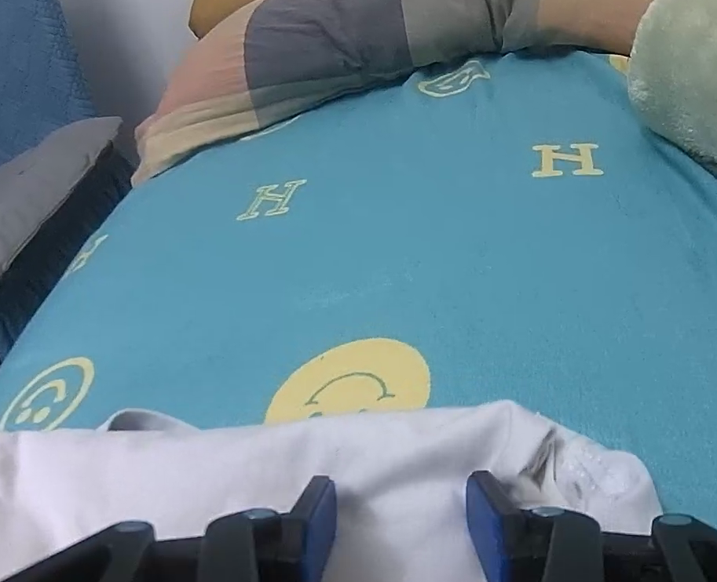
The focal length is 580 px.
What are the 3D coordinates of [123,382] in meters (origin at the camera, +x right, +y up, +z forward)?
(-0.125, -0.046, 0.290)

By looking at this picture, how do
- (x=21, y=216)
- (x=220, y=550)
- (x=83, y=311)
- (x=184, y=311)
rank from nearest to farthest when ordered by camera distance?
1. (x=220, y=550)
2. (x=184, y=311)
3. (x=83, y=311)
4. (x=21, y=216)

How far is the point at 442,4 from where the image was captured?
0.497 m

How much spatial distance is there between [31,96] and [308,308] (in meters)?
0.982

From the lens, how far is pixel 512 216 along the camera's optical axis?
294 mm

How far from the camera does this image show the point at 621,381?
7.46 inches

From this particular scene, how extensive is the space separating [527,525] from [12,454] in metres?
0.195

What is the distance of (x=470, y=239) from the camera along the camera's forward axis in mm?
289

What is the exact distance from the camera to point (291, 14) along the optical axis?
55.6 centimetres

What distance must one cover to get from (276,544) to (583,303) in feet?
0.580

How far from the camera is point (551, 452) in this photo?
0.146 metres

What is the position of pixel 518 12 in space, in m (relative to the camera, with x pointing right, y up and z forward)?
(0.140, 0.258, 0.475)

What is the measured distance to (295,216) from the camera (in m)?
0.373

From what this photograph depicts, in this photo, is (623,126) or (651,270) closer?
(651,270)

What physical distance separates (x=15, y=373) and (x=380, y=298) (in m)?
0.268

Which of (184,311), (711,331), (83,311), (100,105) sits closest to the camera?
(711,331)

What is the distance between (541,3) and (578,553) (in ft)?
1.650

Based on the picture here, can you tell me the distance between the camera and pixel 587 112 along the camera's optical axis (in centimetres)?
36.9

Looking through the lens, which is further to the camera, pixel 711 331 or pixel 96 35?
pixel 96 35

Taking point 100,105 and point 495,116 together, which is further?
point 100,105

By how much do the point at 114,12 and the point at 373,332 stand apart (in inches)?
44.17

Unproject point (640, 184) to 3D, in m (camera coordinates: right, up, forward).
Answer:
(0.150, 0.060, 0.284)

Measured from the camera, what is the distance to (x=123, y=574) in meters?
0.069
